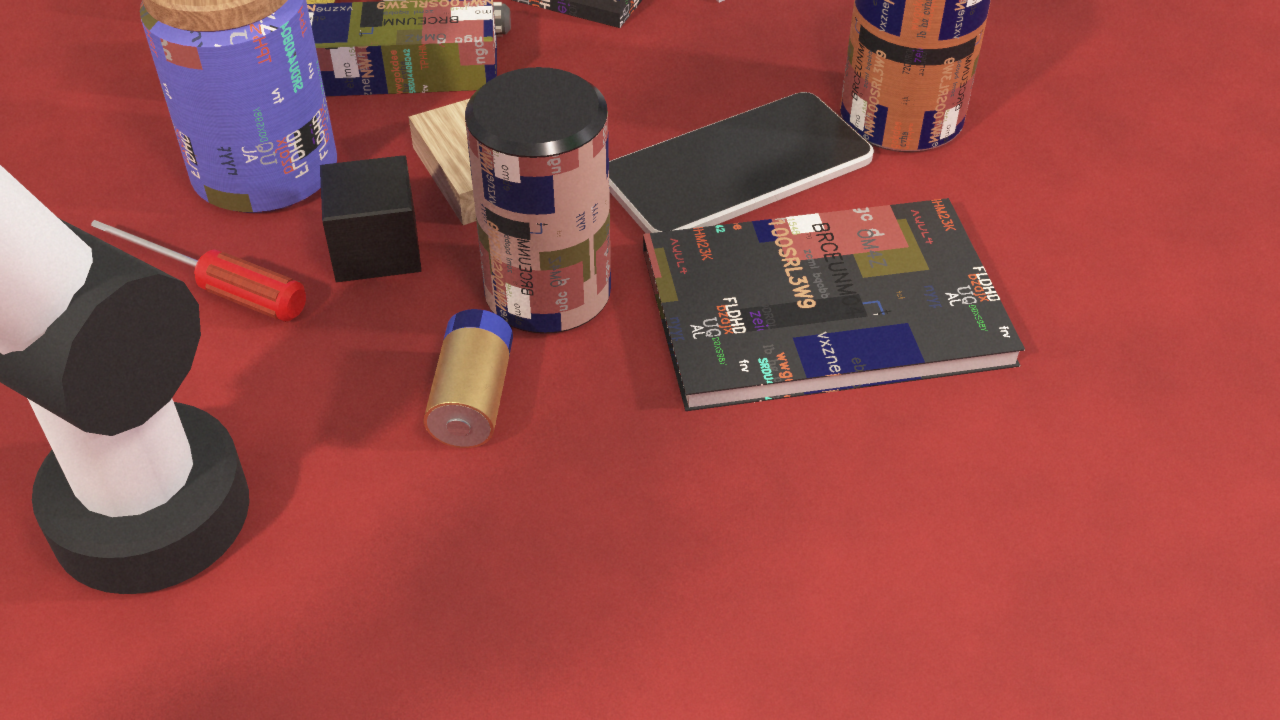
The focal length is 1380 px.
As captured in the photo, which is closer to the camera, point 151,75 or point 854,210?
point 854,210

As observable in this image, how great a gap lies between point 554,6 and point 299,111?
233mm

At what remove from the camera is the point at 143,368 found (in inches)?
20.74

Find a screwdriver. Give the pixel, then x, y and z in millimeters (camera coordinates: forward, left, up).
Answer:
(234,279), at (703, 206, 41)

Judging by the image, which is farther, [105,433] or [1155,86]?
[1155,86]

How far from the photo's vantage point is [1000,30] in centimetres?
89.2

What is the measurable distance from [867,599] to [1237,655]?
0.15 meters

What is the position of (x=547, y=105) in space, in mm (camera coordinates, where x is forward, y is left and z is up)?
(636, 43, 117)

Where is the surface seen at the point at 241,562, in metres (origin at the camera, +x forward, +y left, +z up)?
(0.610, 0.176, -0.089)

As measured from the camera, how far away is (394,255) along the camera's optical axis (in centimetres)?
72.4

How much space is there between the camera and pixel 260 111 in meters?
0.72

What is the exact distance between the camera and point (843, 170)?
0.79m

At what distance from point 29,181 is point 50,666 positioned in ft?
1.08

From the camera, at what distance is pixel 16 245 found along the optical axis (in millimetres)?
465

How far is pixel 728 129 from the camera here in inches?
31.82

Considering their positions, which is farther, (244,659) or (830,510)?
(830,510)

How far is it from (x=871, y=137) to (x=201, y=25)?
37.3 cm

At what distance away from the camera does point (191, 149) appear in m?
0.74

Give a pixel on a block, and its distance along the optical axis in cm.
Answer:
[369, 218], 70.3 cm
